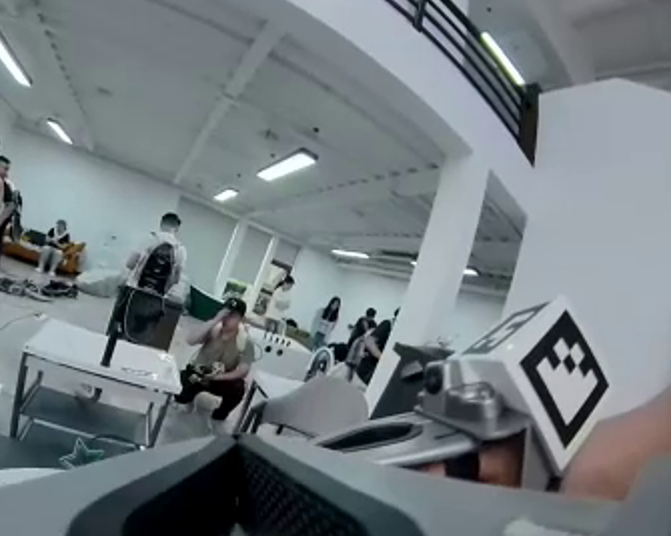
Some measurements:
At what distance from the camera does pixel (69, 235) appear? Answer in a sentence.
Along the camera's viewing axis, pixel (69, 235) is 356.0 cm out.
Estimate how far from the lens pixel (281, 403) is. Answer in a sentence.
The depth of pixel (281, 403) is 113.3 cm.
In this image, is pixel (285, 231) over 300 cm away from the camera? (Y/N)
Y
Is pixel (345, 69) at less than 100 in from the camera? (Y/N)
Y
